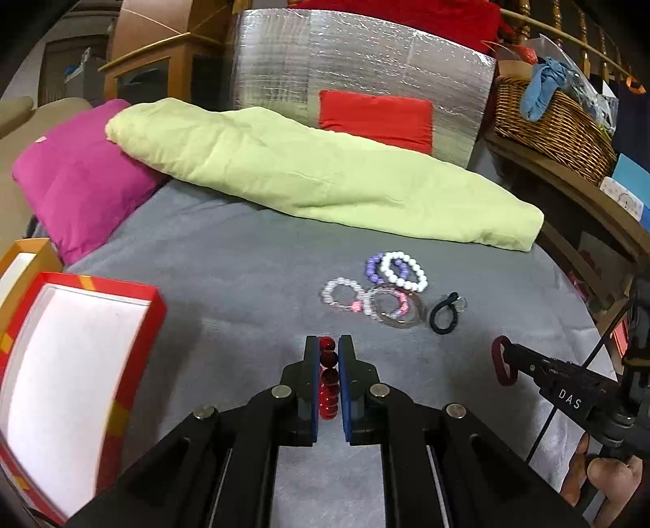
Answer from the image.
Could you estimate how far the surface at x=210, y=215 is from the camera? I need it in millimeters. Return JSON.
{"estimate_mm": 352}
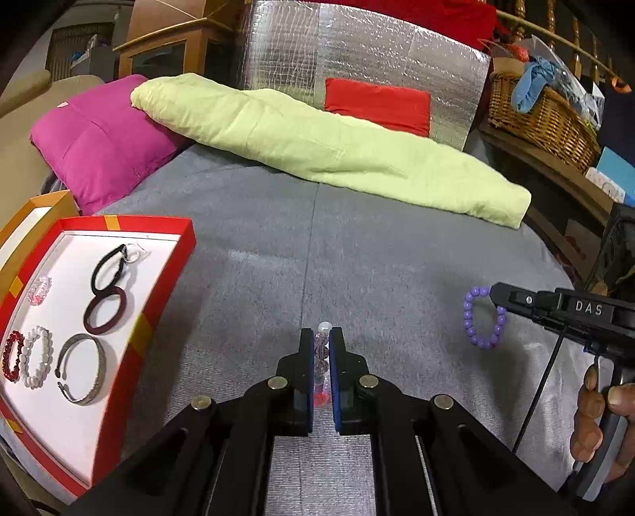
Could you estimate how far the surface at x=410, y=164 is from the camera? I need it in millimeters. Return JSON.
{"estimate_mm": 411}
